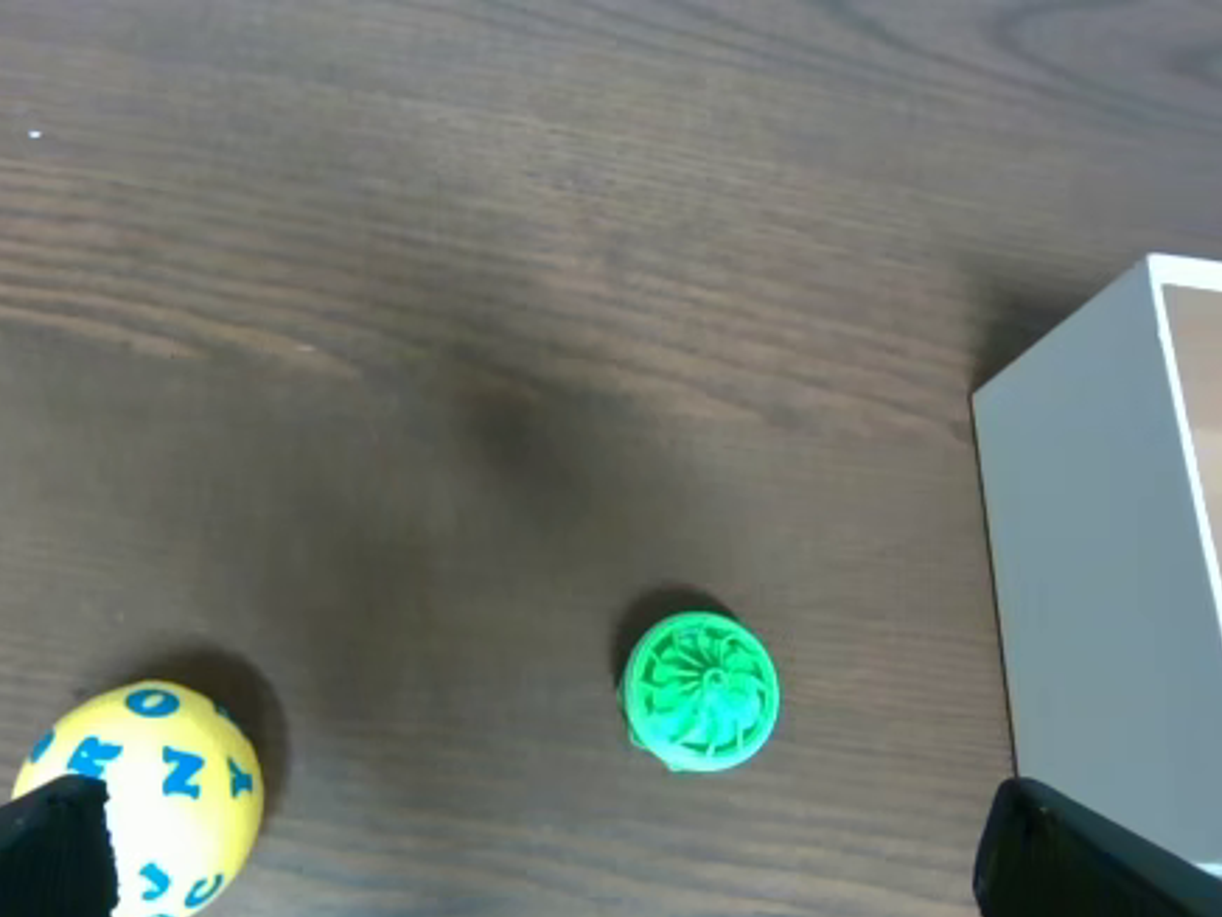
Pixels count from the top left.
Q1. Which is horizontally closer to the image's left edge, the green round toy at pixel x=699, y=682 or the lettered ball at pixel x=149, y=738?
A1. The lettered ball.

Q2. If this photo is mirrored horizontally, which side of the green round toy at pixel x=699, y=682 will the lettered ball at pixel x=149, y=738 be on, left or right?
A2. Right.

